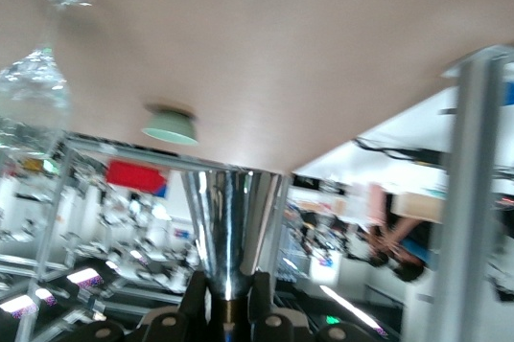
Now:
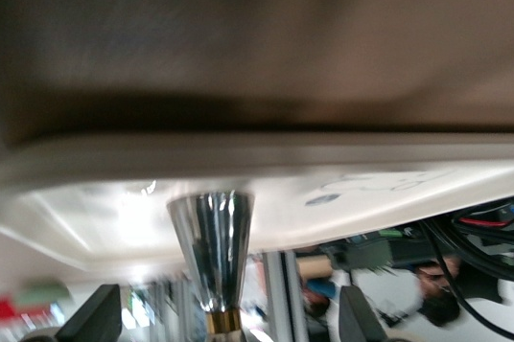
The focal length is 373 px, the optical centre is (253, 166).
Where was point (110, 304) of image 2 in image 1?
on the gripper
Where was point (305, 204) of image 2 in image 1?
out of view
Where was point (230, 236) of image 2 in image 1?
moved
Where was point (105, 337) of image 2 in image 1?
on the gripper
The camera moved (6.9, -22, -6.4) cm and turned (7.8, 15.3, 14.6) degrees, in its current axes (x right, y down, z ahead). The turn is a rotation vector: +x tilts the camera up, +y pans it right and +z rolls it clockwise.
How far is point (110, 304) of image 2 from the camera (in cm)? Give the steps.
Same point in image 1: it moves with the camera, so can't triangulate
Depth by eye ≈ 14.1 cm
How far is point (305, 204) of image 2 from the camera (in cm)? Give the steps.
Same point in image 1: out of view, so can't triangulate
Depth by eye ≈ 21.6 cm
